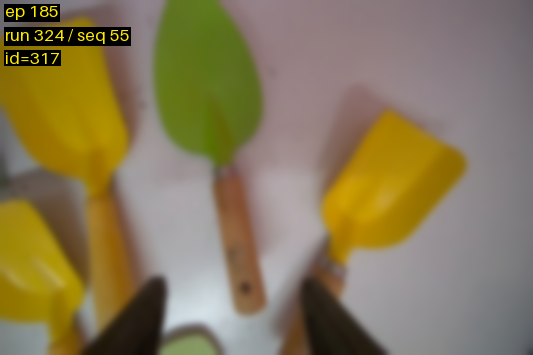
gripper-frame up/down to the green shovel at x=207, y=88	3 in up.
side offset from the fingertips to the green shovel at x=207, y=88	1 in left.
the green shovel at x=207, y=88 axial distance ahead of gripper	4 in.
